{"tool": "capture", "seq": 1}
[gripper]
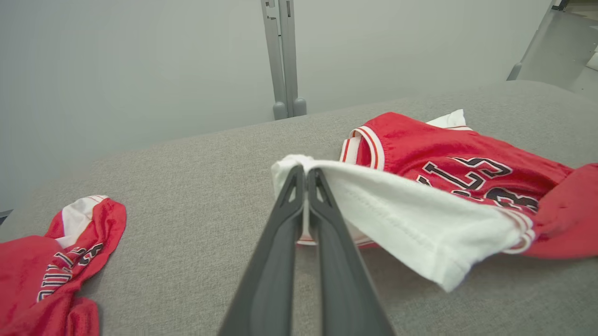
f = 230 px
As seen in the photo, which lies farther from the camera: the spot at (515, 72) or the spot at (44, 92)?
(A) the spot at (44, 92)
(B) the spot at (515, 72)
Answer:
(B)
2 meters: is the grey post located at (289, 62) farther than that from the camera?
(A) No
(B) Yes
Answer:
(A)
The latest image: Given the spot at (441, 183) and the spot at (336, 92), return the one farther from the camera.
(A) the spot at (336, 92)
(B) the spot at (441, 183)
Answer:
(A)
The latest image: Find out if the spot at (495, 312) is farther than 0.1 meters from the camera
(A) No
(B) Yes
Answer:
(B)
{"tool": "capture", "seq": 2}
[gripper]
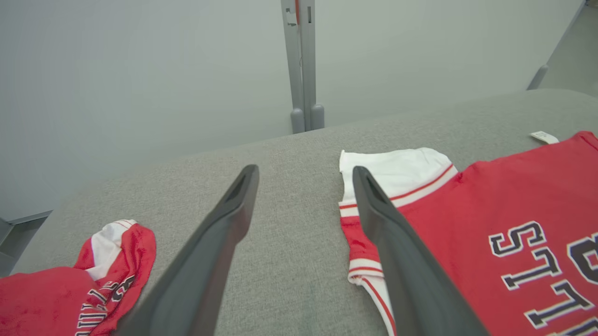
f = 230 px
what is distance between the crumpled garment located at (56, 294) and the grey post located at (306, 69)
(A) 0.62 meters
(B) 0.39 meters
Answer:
(A)
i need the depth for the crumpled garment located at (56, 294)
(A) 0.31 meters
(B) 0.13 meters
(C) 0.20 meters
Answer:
(C)
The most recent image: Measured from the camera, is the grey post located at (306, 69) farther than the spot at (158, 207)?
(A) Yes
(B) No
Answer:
(A)
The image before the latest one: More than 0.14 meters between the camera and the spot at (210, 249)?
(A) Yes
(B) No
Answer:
(A)
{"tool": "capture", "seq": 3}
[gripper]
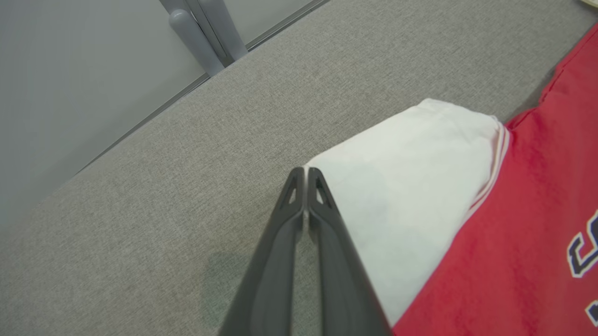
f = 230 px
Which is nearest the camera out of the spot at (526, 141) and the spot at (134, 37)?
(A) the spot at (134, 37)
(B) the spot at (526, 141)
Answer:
(B)
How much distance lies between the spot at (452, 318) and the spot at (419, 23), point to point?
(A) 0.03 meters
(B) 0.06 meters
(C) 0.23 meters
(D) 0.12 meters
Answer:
(C)
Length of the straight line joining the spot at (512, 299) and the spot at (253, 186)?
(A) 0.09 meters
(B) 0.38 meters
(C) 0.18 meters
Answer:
(C)
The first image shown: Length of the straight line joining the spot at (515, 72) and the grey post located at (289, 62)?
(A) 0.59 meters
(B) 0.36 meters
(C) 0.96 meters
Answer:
(C)
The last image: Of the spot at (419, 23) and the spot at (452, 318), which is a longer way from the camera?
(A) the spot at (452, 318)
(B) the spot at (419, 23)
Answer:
(B)
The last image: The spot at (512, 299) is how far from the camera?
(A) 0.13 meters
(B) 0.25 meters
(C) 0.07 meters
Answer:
(A)
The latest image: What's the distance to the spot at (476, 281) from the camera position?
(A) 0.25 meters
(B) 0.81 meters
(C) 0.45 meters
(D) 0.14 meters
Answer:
(D)
